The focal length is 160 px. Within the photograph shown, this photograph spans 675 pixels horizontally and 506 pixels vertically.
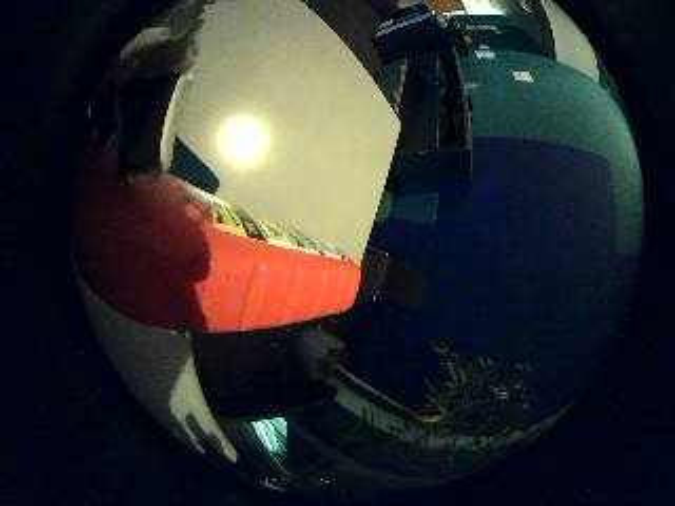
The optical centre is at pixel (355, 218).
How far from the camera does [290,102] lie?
298 mm

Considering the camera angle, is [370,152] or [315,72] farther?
[370,152]

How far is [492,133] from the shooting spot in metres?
1.336

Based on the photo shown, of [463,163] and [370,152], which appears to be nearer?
[370,152]

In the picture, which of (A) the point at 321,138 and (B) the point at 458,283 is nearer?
(A) the point at 321,138

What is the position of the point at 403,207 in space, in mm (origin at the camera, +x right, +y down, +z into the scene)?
(523, -49, 1741)

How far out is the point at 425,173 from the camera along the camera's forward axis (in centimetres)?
132.6

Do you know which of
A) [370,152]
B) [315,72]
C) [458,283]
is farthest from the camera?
[458,283]

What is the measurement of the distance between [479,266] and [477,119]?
1.714 metres

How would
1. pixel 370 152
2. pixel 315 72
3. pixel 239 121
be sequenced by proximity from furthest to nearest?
pixel 370 152
pixel 315 72
pixel 239 121

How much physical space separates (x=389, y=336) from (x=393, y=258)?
3.065ft

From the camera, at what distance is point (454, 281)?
1.311 m

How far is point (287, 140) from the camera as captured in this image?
310mm

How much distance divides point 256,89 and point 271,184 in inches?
8.27

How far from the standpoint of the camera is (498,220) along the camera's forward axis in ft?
3.916

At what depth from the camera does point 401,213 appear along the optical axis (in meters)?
1.740

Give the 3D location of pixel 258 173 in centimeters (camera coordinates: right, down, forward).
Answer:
(-19.3, -7.4, 27.3)

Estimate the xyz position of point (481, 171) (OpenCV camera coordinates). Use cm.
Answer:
(131.1, -42.2, 136.5)

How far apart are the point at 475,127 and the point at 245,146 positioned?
7.304 ft

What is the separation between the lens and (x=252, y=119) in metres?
0.247

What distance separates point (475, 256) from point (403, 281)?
2.520 feet

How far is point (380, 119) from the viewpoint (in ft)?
1.802

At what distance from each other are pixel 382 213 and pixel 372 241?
58.1 centimetres
